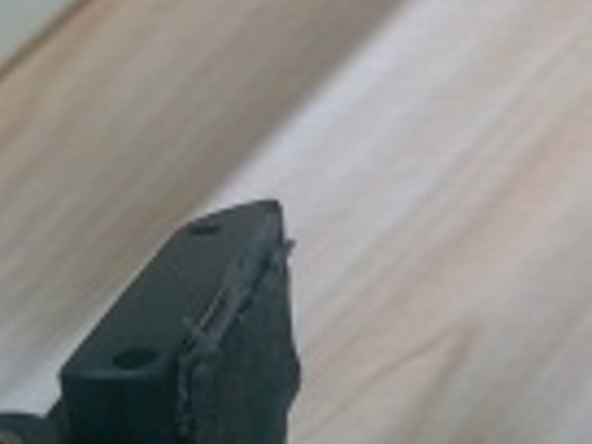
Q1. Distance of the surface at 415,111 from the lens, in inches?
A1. 7 in.

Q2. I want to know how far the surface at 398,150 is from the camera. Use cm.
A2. 17 cm.

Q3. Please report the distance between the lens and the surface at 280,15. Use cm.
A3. 18 cm.

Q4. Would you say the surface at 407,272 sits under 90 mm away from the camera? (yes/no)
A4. No.

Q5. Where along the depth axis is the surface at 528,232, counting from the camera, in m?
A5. 0.17 m.

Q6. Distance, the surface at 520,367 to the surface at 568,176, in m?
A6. 0.04 m.

